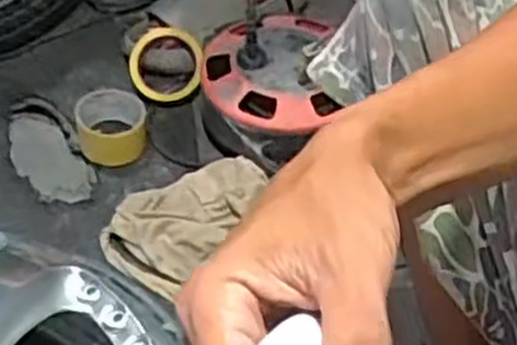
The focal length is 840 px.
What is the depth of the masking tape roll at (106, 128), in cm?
102.2
